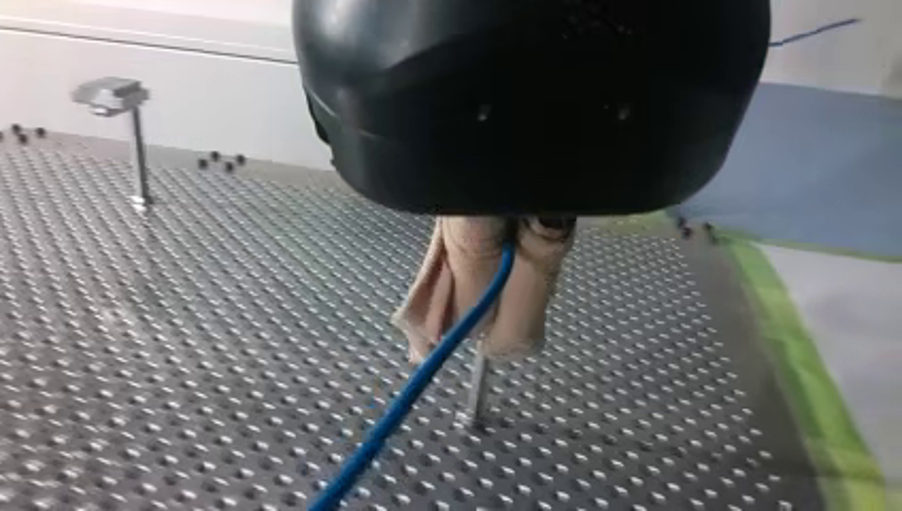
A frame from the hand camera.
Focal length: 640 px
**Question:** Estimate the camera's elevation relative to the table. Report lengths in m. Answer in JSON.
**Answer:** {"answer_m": 0.255}

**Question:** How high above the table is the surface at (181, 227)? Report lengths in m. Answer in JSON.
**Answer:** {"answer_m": 0.000}

